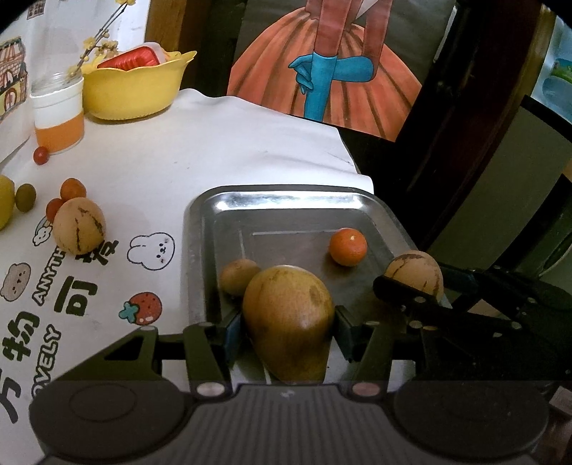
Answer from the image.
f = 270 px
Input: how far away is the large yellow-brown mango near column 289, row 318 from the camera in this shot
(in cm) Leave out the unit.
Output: 12.2
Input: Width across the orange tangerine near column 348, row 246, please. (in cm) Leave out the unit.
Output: 3.3
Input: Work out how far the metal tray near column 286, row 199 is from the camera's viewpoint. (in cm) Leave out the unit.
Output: 26.4
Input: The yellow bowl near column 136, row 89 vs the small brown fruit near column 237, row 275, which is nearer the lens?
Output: small brown fruit
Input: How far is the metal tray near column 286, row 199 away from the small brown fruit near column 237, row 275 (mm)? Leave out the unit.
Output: 117
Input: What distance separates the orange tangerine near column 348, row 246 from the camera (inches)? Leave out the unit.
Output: 8.4
